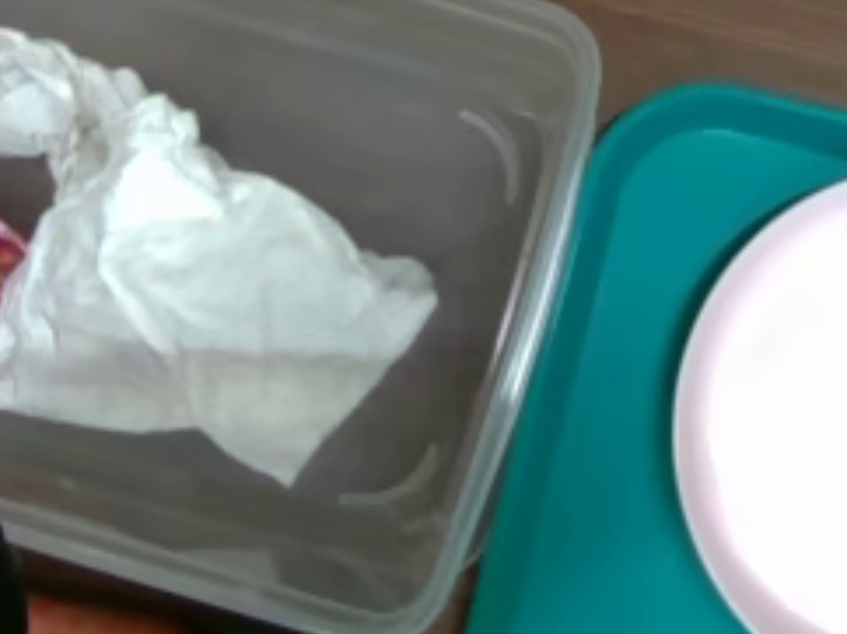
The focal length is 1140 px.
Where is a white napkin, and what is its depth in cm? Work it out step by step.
Location: (201, 313)
Endpoints: (5, 407), (195, 121)
Apparent size = sqrt((195 - 5)^2 + (407 - 121)^2) = 343 px
Real size: about 10.7 cm
Distance from the camera = focal length * real size / apparent size = 1140 * 10.7 / 343 = 35.6 cm
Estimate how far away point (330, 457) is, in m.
0.401
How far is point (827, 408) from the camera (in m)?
0.405
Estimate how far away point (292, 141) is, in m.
0.422
